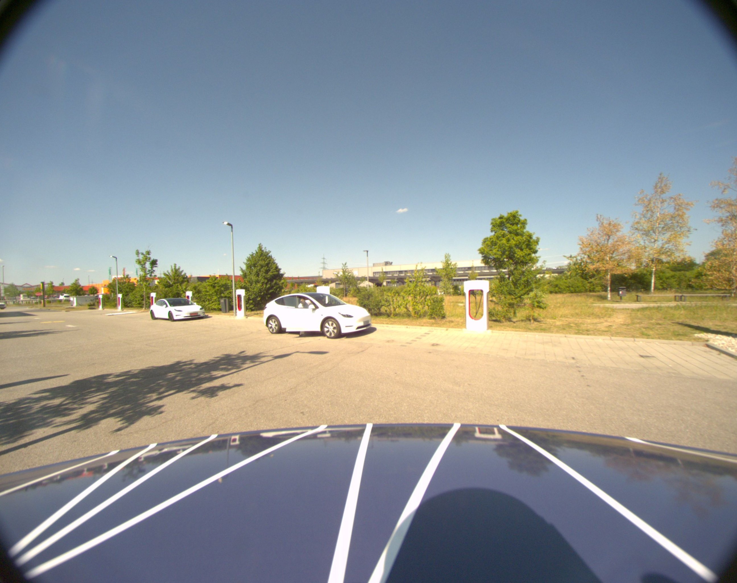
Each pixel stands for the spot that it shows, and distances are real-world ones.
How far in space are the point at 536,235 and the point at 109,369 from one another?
1662 centimetres

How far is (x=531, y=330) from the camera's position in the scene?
9.62 meters

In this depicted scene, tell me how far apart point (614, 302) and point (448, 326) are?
16241 millimetres

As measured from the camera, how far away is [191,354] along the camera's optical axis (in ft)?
24.6

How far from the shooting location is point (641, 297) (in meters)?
19.8

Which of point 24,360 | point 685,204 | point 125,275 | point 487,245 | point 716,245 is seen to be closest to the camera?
point 24,360

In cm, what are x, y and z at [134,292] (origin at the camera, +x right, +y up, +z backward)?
(-2913, 25, -3201)

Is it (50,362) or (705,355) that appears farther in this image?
(50,362)

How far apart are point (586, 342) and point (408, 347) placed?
5069 mm

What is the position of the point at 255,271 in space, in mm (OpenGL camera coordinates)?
(-9979, 1994, -22587)

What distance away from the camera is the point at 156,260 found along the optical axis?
87.2 feet

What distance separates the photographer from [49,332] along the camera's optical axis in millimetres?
12745

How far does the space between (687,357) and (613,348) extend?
1.26 metres

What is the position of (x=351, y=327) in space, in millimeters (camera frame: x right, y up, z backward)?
(-631, -1117, -8795)

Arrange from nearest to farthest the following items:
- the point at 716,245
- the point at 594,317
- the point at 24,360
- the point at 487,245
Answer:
the point at 24,360 < the point at 594,317 < the point at 487,245 < the point at 716,245

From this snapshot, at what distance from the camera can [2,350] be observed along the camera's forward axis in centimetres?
854

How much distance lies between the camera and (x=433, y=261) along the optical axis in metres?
74.5

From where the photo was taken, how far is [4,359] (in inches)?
292

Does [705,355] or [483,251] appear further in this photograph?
[483,251]

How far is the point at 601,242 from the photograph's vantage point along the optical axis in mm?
19671

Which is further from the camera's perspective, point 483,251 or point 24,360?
point 483,251

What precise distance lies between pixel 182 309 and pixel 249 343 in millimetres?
10579

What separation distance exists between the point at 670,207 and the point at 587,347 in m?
21.5
